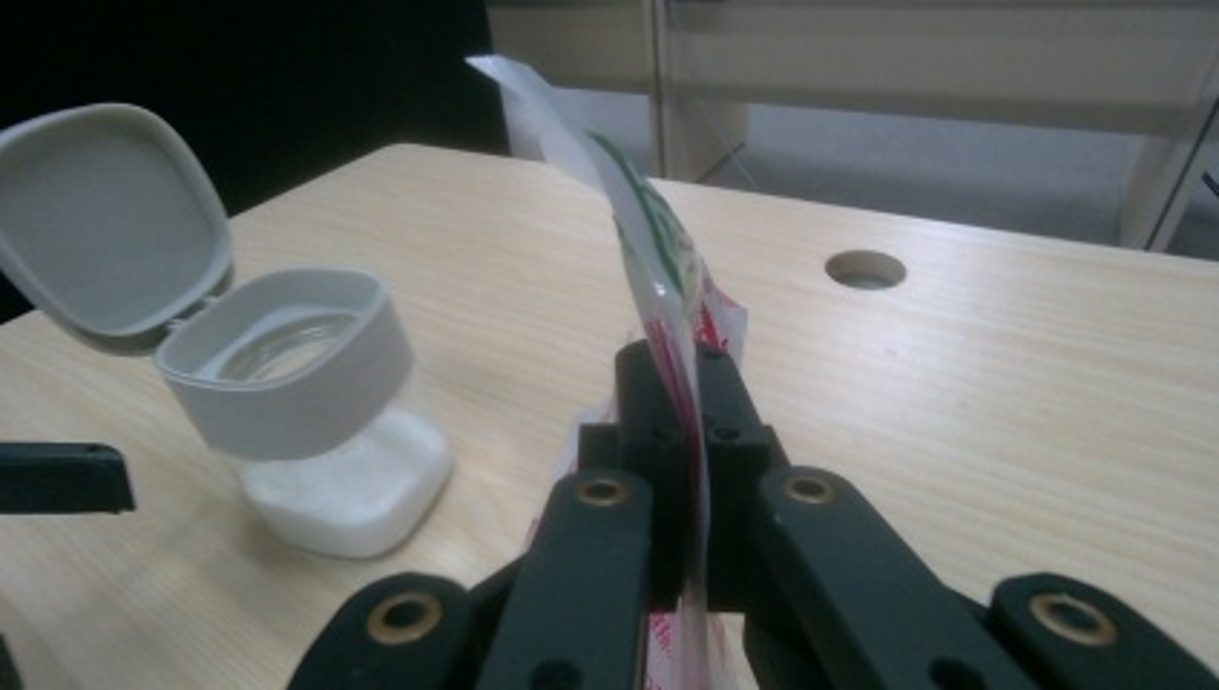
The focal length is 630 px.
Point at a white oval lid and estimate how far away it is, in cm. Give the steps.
Location: (116, 245)
Endpoints: (116, 104), (116, 349)
Apparent size = 349 − 104 = 245 px
True size ≈ 8.7 cm
Distance = focal length × true size ÷ apparent size = 630 × 8.7 ÷ 245 = 22.4 cm
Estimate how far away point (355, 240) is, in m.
0.517
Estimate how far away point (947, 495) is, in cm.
26.3
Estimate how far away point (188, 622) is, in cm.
25.6
